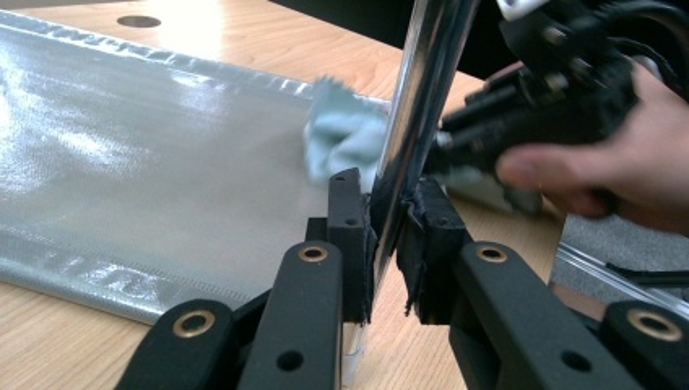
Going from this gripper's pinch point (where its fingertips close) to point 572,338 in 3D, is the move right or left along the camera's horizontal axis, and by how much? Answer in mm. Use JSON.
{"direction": "right", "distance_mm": 24}

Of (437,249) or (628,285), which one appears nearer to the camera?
(437,249)

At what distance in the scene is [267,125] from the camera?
11.62 inches

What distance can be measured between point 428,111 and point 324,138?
177mm

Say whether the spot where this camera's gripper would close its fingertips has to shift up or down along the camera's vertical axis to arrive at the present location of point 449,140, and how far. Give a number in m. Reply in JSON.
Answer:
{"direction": "up", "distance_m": 0.036}

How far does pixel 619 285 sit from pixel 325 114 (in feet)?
4.415

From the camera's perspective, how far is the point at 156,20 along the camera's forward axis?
0.451 metres

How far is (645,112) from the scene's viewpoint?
182mm

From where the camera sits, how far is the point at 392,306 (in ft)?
0.589

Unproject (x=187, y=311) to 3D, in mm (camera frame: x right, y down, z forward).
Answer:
(-27, 20, 60)

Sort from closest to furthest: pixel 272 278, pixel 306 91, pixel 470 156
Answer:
pixel 272 278 < pixel 470 156 < pixel 306 91

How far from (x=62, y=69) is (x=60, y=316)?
0.865 feet

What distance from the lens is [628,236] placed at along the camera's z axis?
136.9 cm

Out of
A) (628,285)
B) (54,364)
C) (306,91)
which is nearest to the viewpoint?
(54,364)

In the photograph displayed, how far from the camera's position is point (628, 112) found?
17.9 centimetres

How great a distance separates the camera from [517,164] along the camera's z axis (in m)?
0.191

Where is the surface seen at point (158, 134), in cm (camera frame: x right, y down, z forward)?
(-13.8, -4.5, 26.1)

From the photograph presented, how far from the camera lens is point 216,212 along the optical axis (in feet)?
0.692

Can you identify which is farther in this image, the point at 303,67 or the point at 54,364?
the point at 303,67

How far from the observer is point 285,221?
0.702 ft

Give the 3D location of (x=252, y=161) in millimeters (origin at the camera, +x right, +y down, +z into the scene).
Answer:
(-66, -24, 254)

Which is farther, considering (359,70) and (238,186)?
(359,70)

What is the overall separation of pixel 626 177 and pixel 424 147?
0.535ft

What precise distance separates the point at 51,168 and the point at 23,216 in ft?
0.142

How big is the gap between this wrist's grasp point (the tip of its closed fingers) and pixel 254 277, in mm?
97

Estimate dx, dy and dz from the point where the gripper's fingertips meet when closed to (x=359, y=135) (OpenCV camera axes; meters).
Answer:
(0.001, -0.042, 0.129)

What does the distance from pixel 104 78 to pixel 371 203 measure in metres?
0.326
